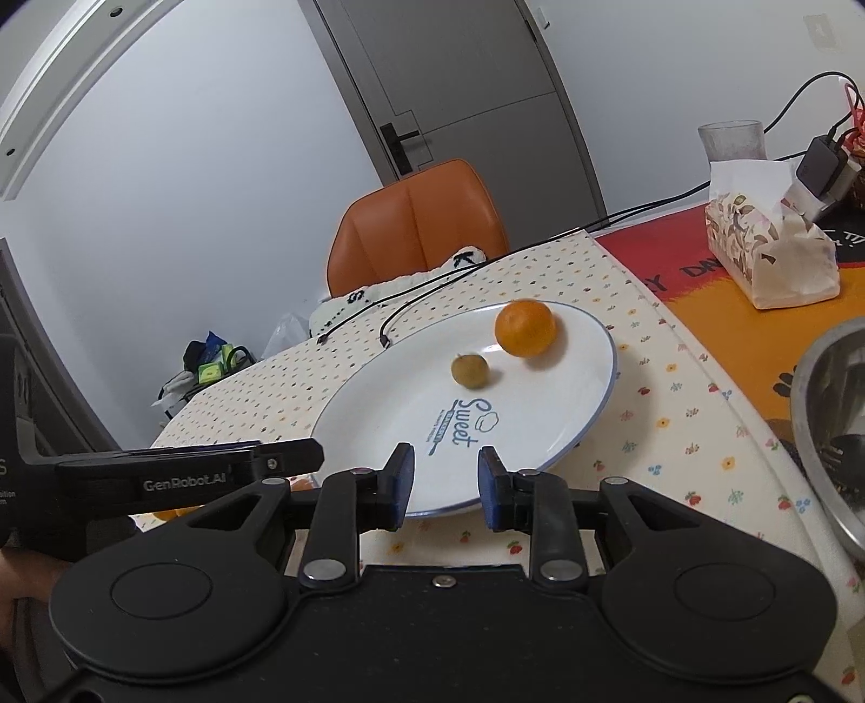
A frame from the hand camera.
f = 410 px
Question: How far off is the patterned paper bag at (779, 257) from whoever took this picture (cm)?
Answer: approx. 21.2 centimetres

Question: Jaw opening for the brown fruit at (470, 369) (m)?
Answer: approx. 0.028 metres

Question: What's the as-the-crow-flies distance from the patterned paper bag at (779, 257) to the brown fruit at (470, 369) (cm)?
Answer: approx. 25.3 centimetres

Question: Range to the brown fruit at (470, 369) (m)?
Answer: approx. 0.292 metres

